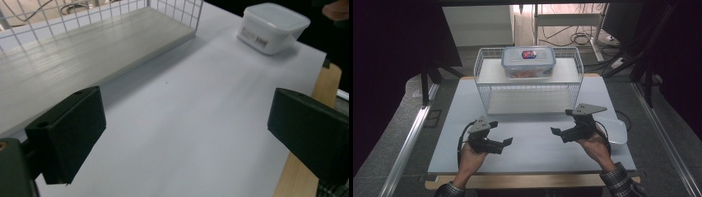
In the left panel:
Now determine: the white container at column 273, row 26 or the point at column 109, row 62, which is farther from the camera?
The white container at column 273, row 26
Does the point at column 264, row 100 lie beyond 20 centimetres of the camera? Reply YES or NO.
YES
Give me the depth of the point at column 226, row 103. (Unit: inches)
Approx. 11.0 inches
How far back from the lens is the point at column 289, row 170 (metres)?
Approx. 0.219 metres
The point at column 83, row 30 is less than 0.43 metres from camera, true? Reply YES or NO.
YES
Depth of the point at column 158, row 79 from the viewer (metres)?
Approx. 0.297 metres
